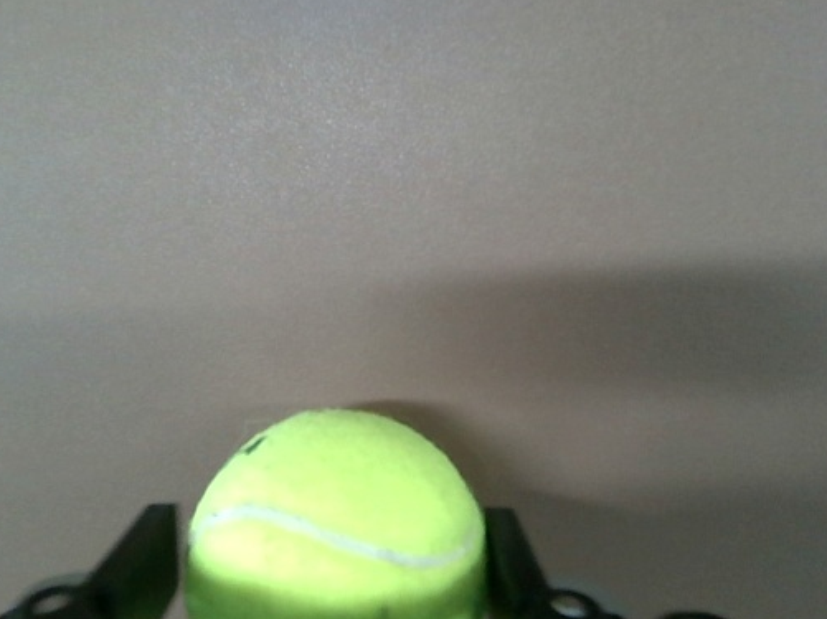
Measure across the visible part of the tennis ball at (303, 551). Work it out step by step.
True size ≈ 5.9 cm
Edge pixels: (189, 551), (482, 551)
Size in the image = 482 − 189 = 293 px
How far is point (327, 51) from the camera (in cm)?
15.4
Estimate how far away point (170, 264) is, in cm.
16.7
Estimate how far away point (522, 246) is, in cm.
15.0
